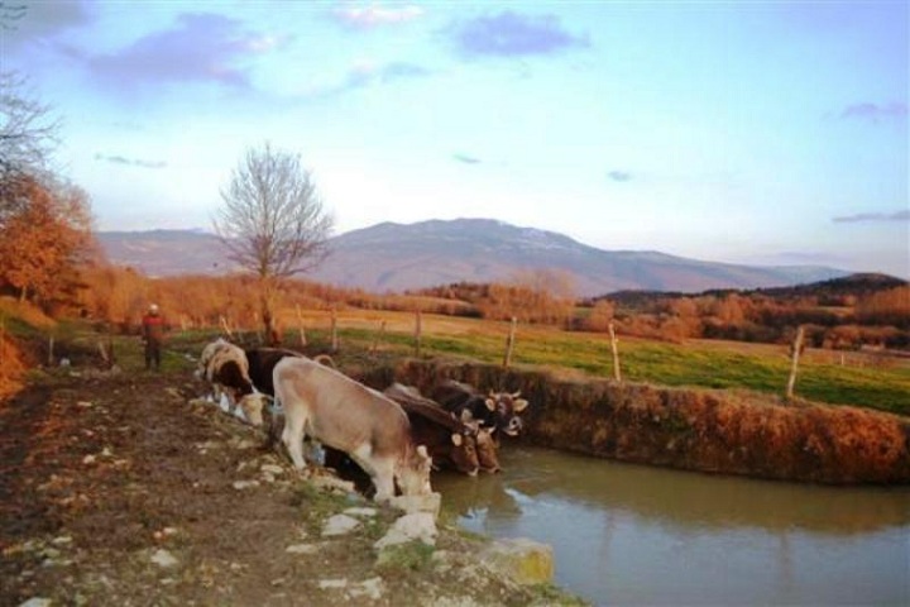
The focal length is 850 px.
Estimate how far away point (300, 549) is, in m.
7.242
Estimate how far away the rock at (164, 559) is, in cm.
666.4
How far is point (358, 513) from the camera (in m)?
8.508
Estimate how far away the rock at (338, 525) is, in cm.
797.3
